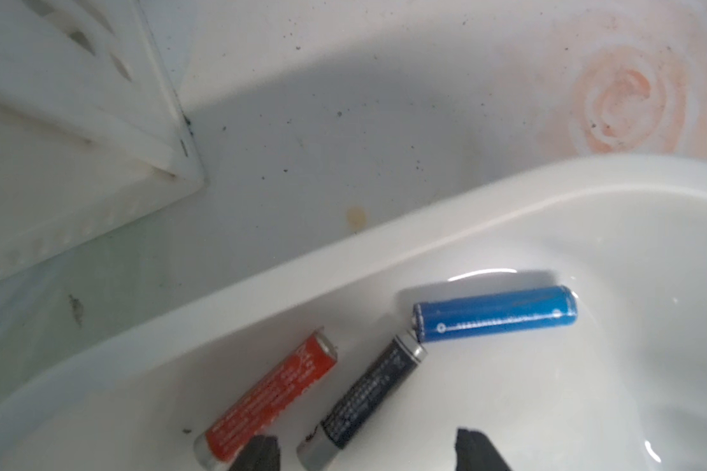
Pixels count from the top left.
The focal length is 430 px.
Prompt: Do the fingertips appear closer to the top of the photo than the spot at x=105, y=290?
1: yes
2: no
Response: 2

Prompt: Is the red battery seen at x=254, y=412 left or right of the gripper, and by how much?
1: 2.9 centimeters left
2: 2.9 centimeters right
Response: 1

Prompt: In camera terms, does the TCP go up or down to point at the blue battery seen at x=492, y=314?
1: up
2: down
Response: 1

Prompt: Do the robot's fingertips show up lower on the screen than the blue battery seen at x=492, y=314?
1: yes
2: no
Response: 1

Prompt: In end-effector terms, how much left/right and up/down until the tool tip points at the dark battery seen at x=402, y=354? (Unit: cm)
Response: 0.9 centimeters right; 0.1 centimeters up

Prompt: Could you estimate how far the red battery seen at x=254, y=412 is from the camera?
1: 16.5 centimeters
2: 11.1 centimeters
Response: 2

